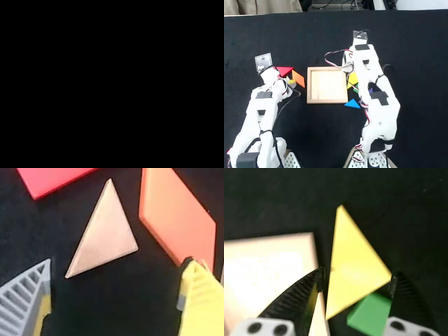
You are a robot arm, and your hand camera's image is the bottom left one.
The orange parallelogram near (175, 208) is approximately three centimetres in width.
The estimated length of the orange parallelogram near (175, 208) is five centimetres.
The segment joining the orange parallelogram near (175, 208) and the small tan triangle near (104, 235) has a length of four centimetres.
